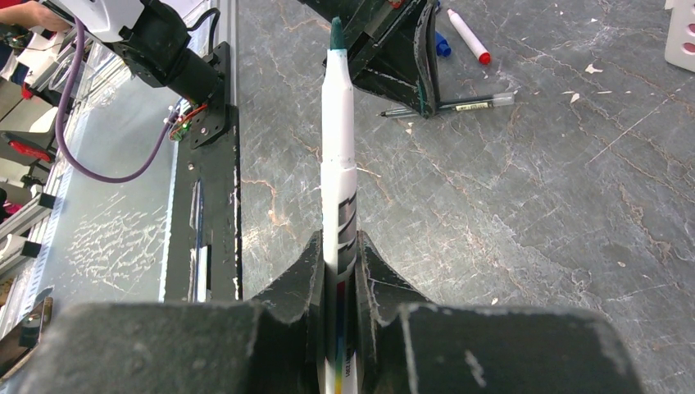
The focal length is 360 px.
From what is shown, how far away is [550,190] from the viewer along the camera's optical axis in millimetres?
240

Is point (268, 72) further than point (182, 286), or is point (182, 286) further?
point (268, 72)

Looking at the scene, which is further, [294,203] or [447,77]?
[294,203]

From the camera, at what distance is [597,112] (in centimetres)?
24.4

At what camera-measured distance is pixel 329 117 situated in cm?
9.0

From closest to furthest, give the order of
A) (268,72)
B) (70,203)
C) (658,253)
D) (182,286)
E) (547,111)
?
(658,253), (547,111), (182,286), (268,72), (70,203)

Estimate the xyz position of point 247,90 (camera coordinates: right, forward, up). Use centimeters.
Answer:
(-13.8, 49.6, 15.1)

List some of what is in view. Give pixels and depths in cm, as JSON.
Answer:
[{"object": "white marker pen", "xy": [338, 164], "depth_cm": 9.4}]

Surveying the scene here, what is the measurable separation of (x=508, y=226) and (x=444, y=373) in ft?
0.786

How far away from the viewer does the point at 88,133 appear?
77.4 centimetres

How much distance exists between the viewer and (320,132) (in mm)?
383

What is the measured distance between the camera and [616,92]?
242mm

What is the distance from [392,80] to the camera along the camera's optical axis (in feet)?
0.927

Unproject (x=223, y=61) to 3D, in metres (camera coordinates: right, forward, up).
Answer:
(-0.191, 0.549, 0.213)

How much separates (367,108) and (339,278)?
28.2cm

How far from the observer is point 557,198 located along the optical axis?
0.775ft

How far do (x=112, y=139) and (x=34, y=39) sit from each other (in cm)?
85.1

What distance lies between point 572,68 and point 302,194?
25.4 cm
